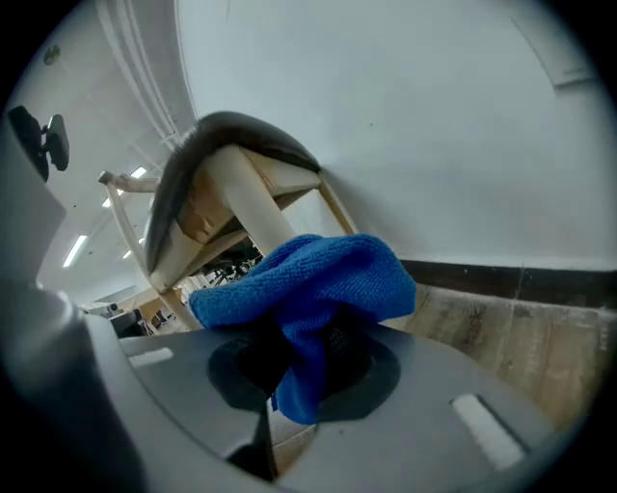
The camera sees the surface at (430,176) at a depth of 187 millimetres.
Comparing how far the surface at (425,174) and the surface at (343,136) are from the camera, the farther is the surface at (343,136).
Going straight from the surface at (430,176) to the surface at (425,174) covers 9 millimetres.
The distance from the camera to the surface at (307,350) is 81 millimetres.
